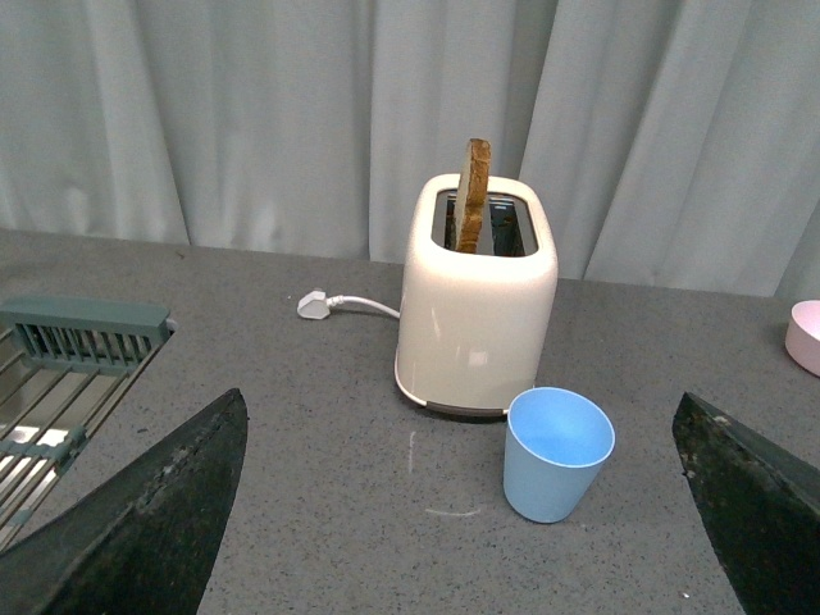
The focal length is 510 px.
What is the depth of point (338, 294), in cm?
66.0
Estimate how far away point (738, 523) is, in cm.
8.2
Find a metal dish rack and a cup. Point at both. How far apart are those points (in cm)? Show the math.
Metal dish rack: at (74, 352), depth ≈ 60.5 cm
Cup: at (559, 434), depth ≈ 41.9 cm
Offset across the image ≈ 52.5 cm
Depth offset = 60.5 − 41.9 = 18.6 cm
Total distance = √(offset across the image² + depth offset²) = √(52.5² + 18.6²) = 55.7 cm
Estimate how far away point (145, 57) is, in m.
0.608
